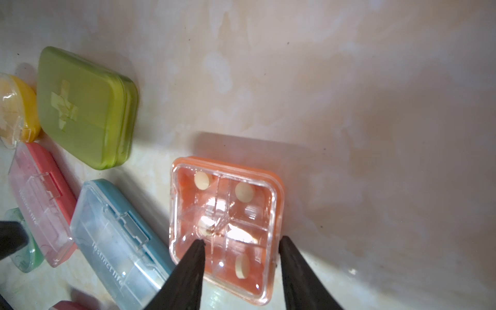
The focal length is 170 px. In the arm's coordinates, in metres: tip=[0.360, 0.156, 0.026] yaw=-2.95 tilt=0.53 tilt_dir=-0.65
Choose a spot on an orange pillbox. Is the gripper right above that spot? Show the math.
Orange pillbox: pixel (225, 228)
Going straight down, the gripper lands at: (244, 250)
Error right in the image ≈ -0.012 m
Error up in the image ≈ 0.010 m
Image right, in the arm's axes = (cos(yaw), sin(yaw)) = (cos(-2.95), sin(-2.95)) = (-0.982, -0.190)
Image up, in the arm's axes = (-sin(yaw), cos(yaw)) = (0.190, -0.982)
Move = error right × image right + error up × image up = -0.012 × (-0.982, -0.190) + 0.010 × (0.190, -0.982) = (0.014, -0.008) m
New position = tip + move = (0.360, 0.156) + (0.014, -0.008) = (0.374, 0.148) m
Distance to move = √(0.014² + (-0.008)²) = 0.016 m
Lined up (within 0.02 m)? 0.016 < 0.02, so yes
